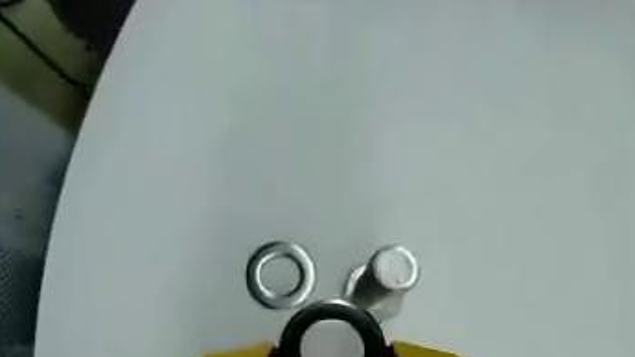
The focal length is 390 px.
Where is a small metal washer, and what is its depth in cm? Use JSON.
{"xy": [273, 251], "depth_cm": 20.9}
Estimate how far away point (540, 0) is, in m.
0.32
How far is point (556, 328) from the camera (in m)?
0.19
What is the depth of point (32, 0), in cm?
159.9
